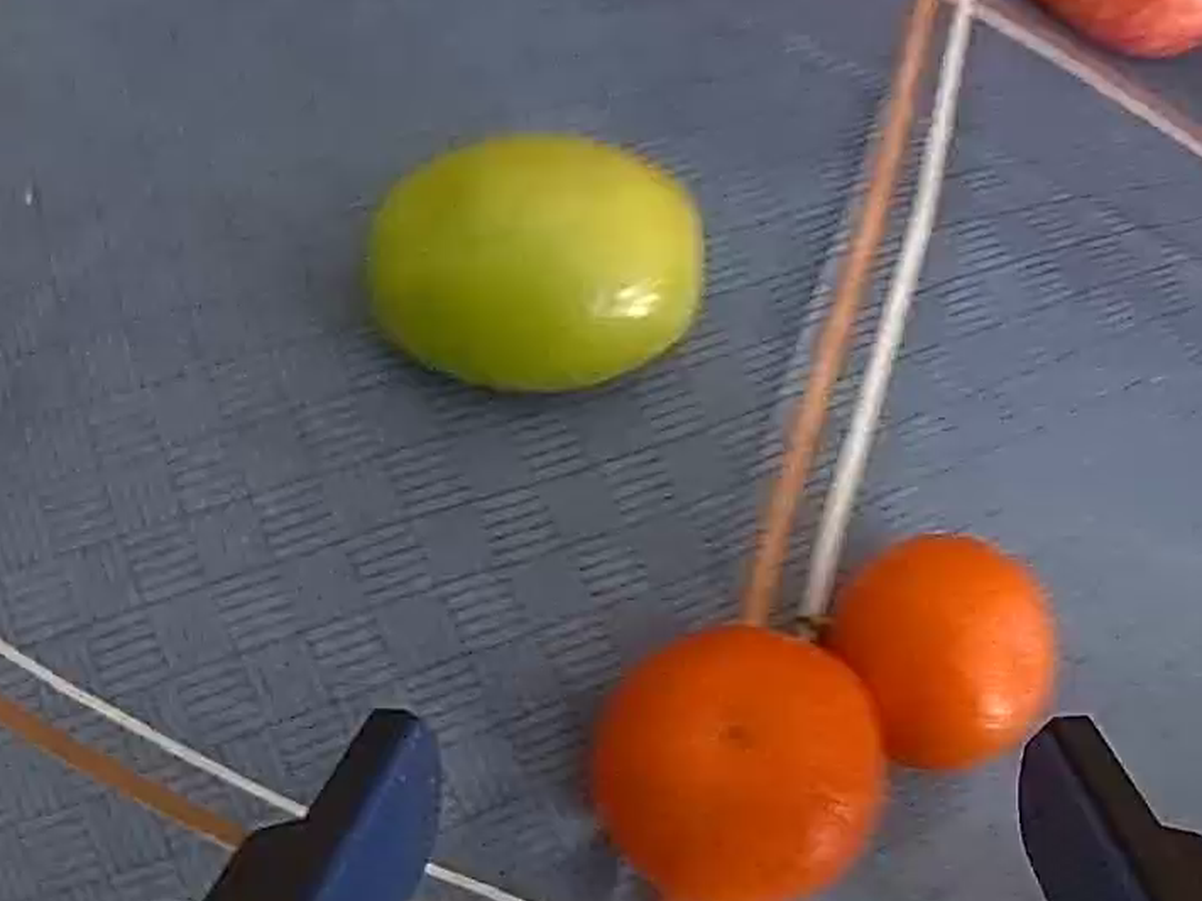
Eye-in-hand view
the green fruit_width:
52 millimetres
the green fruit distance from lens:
144 millimetres
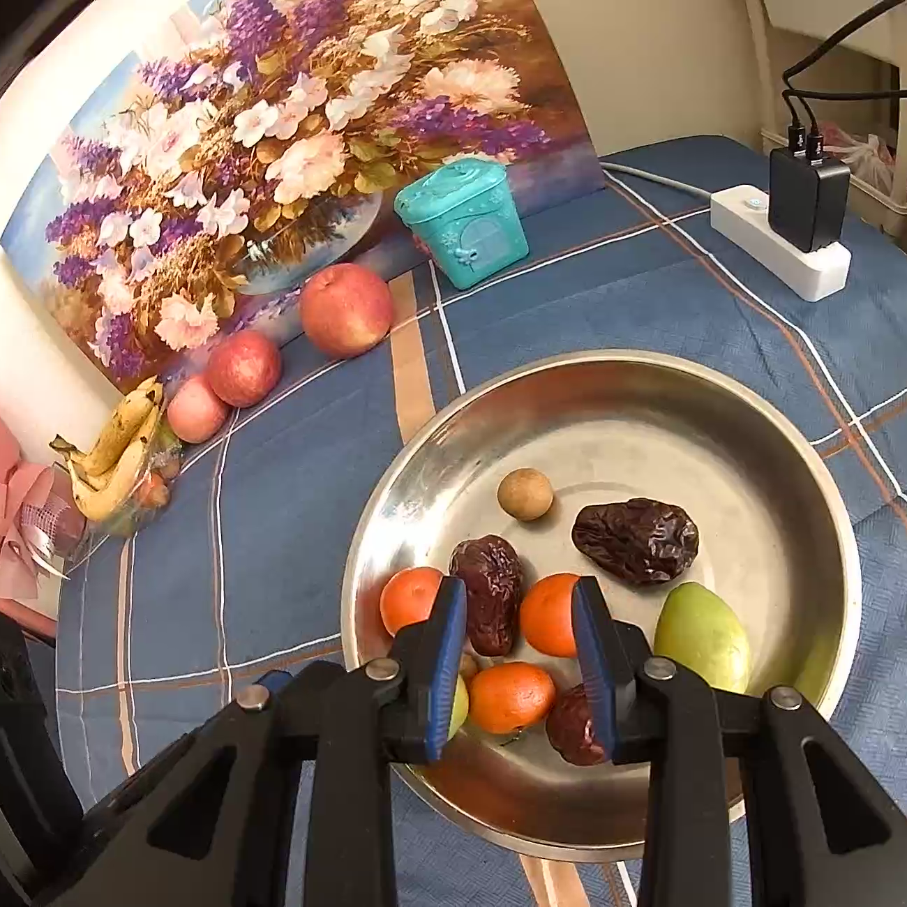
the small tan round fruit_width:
27 millimetres
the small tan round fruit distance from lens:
206 millimetres
